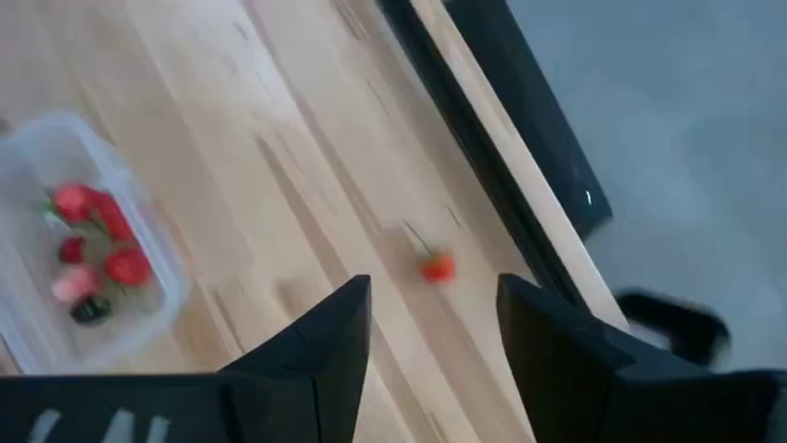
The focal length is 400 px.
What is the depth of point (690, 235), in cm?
112.9
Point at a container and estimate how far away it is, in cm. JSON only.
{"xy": [55, 153], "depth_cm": 30.8}
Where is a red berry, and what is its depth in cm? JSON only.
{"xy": [127, 266], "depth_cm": 29.6}
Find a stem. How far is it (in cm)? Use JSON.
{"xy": [408, 225], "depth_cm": 31.7}
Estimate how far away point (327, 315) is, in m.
0.08
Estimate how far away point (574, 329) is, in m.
0.07
